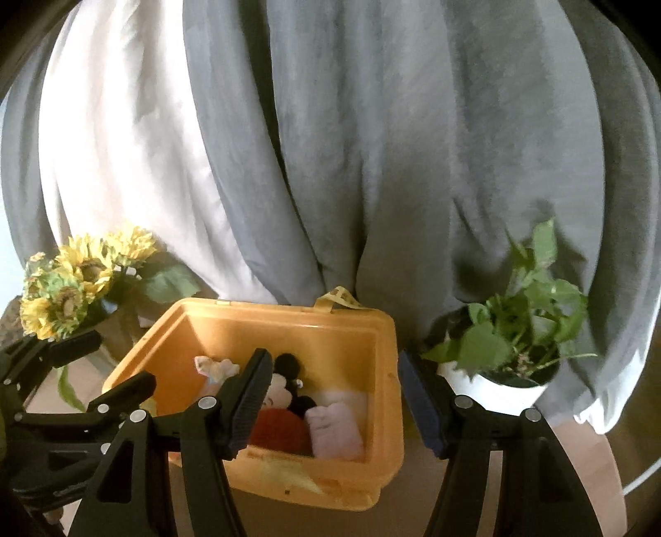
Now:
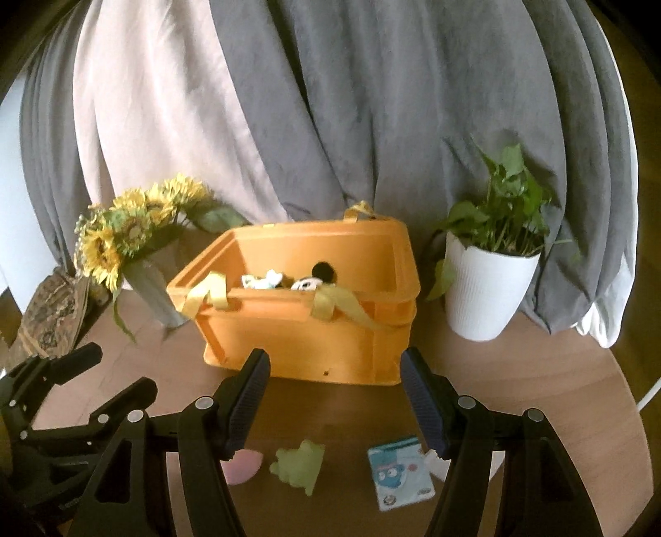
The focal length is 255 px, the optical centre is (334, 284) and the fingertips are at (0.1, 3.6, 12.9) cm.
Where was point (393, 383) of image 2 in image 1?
[364, 508]
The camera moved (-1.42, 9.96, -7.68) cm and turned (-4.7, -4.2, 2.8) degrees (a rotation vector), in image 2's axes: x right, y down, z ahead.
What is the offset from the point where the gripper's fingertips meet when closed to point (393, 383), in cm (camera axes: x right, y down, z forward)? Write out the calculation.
Same point in image 1: (364, 508)
Lens distortion: too large to triangulate
Depth by eye ≈ 28.3 cm
Right of the camera ≈ 7.1 cm
Down from the camera ≈ 11.9 cm
Offset = (right, down, depth) - fingertips = (7.1, 11.9, 28.3) - (0.1, 3.6, 12.9) = (7.0, 8.3, 15.4) cm
Between the fingers? no
